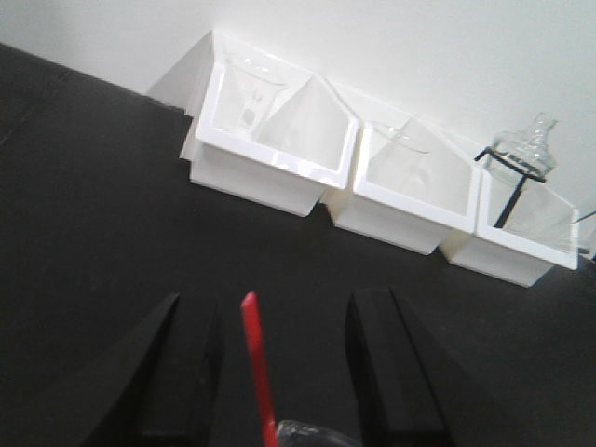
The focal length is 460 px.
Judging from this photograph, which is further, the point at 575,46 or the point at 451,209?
the point at 575,46

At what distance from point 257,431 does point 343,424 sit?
5.9cm

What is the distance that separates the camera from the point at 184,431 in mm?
68

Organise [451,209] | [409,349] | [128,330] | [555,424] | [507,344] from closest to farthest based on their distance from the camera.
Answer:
[409,349]
[128,330]
[555,424]
[507,344]
[451,209]

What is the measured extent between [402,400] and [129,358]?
47 mm

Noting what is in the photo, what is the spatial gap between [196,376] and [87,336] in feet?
0.651

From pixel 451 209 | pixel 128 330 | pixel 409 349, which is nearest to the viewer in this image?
pixel 409 349

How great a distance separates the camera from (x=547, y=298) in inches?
23.37

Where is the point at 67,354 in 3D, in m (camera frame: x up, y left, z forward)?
(-0.077, 0.112, 0.237)

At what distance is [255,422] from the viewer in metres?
0.250

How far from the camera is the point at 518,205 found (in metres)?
0.638

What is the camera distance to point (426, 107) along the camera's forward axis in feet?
2.230

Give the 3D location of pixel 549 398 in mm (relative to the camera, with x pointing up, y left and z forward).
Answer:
(-167, -225, 397)

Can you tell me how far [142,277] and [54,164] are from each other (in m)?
0.143

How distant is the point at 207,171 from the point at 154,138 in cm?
9.6

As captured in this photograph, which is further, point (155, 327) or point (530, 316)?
point (530, 316)

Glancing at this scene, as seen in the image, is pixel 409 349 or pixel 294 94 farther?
pixel 294 94

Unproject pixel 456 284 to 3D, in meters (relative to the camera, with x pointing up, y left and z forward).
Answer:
(-0.090, -0.187, 0.511)

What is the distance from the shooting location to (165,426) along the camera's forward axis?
6.9cm

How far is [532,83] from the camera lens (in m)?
0.687

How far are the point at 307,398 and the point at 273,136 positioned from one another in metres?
0.383

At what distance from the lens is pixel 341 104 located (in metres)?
0.515

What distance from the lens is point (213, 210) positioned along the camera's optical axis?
421 millimetres
